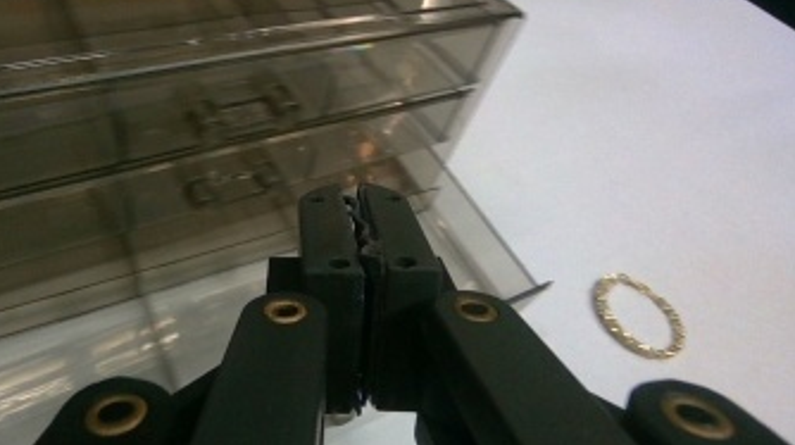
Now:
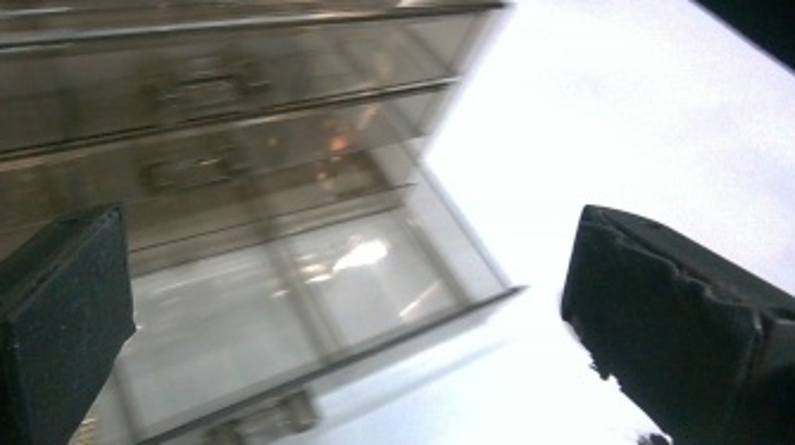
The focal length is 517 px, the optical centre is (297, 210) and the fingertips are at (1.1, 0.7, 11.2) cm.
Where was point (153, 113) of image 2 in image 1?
[195, 135]
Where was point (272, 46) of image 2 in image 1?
[302, 65]
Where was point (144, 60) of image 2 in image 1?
[184, 87]
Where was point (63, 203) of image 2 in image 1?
[114, 219]
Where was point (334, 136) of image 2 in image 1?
[362, 144]
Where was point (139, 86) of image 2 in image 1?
[181, 113]
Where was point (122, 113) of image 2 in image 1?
[167, 137]
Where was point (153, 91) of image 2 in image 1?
[195, 116]
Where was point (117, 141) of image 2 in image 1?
[162, 162]
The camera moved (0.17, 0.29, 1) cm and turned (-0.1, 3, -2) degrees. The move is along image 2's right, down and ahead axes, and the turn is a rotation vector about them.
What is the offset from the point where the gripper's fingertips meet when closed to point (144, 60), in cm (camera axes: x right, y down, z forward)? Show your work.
Match in image 1: (184, 87)
Lens distortion: small
With the camera's turn undone = (184, 87) rotated by (0.1, -3, 2) degrees = (160, 80)
Disparity in y = 80 - 60 = 20 px
Pixels from centre = 80 - 210 = -130 px
Depth = (focal length · move down - pixels from centre · move ahead) / disparity = (517 · 0.29 - (-130) · 1) / 20 = (149.93 - (-130)) / 20 = 279.93 / 20 = 14.0 cm
Right of the camera = (x - centre x) · depth / focal length = (144 - 297) · 14.0 / 517 = -4.1 cm
Down from the camera = (y - centre y) · depth / focal length = (60 - 210) · 14.0 / 517 = -4.1 cm
From the fingertips = (right, down, depth) - fingertips = (-4.1, -4.1, 14.0) - (1.1, 0.7, 11.2) = (-5.2, -4.8, 2.8) cm
Is that point where the fingertips would close? no
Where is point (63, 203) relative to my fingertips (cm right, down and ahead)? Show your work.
Match in image 1: (114, 219)
Lens distortion: small
With the camera's turn undone = (114, 219) rotated by (0.1, -3, 2) degrees = (83, 211)
Disparity in x = 83 - 63 = 20 px
Pixels from centre = 83 - 297 = -214 px
Depth = (focal length · move right - pixels from centre · move ahead) / disparity = (517 · 0.17 - (-214) · 1) / 20 = (87.89 - (-214)) / 20 = 301.89 / 20 = 15.1 cm
Right of the camera = (x - centre x) · depth / focal length = (63 - 297) · 15.1 / 517 = -6.8 cm
Down from the camera = (y - centre y) · depth / focal length = (203 - 210) · 15.1 / 517 = -0.2 cm
From the fingertips = (right, down, depth) - fingertips = (-6.8, -0.2, 15.1) - (1.1, 0.7, 11.2) = (-7.9, -0.9, 3.9) cm
Is that point where the fingertips would close? no
